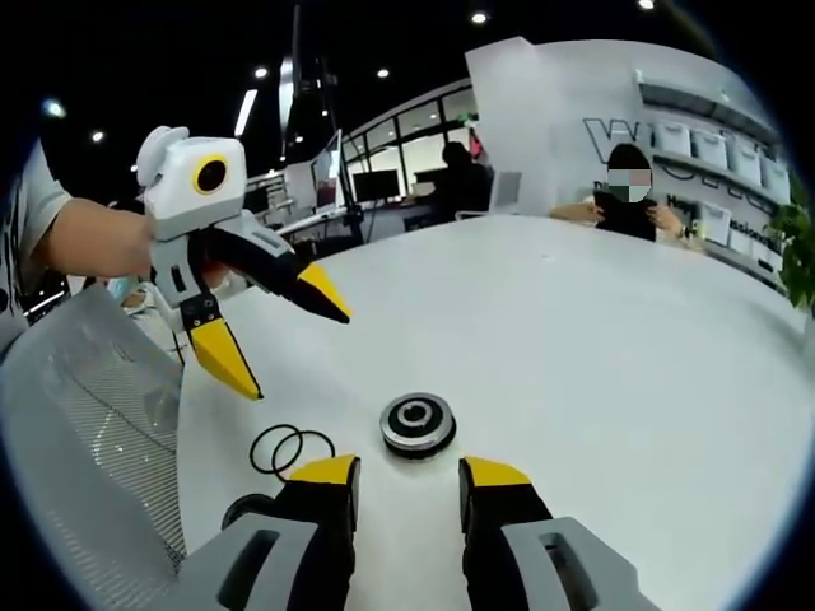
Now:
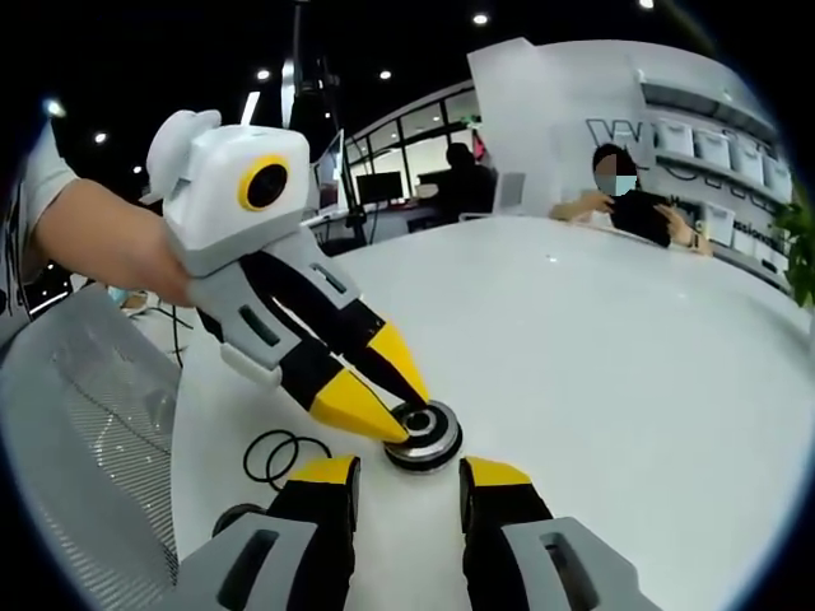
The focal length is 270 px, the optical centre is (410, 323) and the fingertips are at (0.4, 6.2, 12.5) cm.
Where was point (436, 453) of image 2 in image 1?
[431, 442]
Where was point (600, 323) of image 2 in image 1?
[594, 322]
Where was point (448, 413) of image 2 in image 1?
[443, 405]
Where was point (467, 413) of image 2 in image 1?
[462, 407]
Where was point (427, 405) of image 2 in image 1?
[423, 398]
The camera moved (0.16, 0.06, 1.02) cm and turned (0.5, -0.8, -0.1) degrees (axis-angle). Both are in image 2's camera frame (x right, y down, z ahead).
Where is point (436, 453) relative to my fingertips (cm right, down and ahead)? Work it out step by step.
In image 1: (431, 442)
Lens distortion: small
Corrected for the turn = (431, 442) rotated by (-0.5, 0.8, 0.1) degrees = (435, 445)
Parallax in y = 445 - 453 = -8 px, too small to triangulate
Depth by eye: about 12.1 cm
Right of the camera: about 1.3 cm
Down from the camera: about 6.3 cm
Offset = (right, down, depth) - fingertips = (1.3, 6.3, 12.1) - (0.4, 6.2, 12.5) = (0.9, 0.1, -0.4) cm
If I closed now, would that point be between the fingertips? yes
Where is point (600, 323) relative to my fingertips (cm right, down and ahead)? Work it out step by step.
In image 1: (594, 322)
Lens distortion: too large to triangulate
Depth by eye: about 21.3 cm
Right of the camera: about 18.3 cm
Down from the camera: about 0.0 cm
Offset = (right, down, depth) - fingertips = (18.3, 0.0, 21.3) - (0.4, 6.2, 12.5) = (17.9, -6.2, 8.8) cm
If I closed now, would that point be between the fingertips? no
